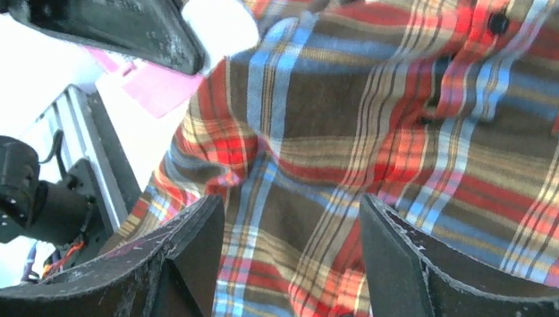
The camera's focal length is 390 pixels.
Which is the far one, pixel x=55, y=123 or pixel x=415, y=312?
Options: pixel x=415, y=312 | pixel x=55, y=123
pixel x=55, y=123
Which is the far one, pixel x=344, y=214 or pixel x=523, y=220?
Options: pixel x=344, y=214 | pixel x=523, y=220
pixel x=344, y=214
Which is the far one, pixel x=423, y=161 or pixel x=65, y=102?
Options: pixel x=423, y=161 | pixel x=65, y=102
pixel x=65, y=102
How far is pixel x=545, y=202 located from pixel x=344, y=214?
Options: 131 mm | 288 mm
131 mm
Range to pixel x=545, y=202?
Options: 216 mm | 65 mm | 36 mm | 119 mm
216 mm
